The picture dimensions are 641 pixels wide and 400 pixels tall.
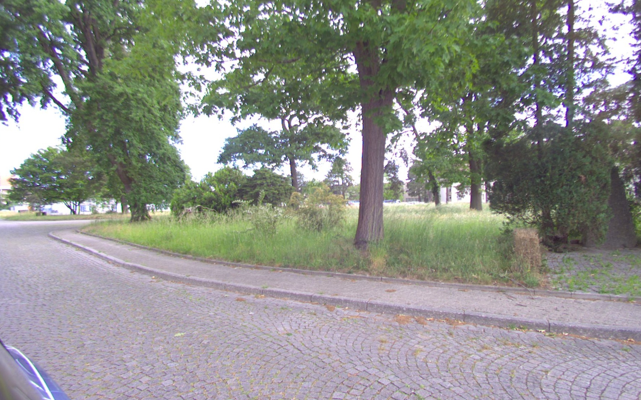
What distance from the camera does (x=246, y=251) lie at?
9259 mm

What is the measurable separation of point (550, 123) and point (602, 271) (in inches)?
153

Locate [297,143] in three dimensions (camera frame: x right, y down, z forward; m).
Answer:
(-1.71, -4.07, 26.73)

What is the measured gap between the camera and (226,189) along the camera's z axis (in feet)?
69.1

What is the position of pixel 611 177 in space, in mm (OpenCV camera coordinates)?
(7296, -545, 8936)

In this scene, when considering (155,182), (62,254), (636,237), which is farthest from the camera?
(155,182)

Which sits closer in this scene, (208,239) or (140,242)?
(208,239)

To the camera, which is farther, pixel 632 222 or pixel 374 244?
pixel 632 222

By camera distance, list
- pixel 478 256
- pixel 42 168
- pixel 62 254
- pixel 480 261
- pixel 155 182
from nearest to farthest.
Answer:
pixel 480 261, pixel 478 256, pixel 62 254, pixel 155 182, pixel 42 168

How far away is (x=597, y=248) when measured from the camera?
401 inches

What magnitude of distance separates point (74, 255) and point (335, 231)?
8995 mm

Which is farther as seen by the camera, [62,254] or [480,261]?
[62,254]

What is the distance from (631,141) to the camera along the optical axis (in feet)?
29.7

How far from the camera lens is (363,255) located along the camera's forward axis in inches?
322

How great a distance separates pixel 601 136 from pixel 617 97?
44.8 inches

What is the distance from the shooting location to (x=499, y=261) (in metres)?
7.11

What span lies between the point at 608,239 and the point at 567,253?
96 centimetres

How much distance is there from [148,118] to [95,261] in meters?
13.7

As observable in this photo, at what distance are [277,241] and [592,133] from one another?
880cm

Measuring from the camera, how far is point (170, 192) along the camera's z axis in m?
26.7

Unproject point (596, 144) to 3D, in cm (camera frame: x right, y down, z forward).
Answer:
(683, -133, 884)

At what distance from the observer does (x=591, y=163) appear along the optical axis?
8686mm

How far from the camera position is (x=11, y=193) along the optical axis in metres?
54.8
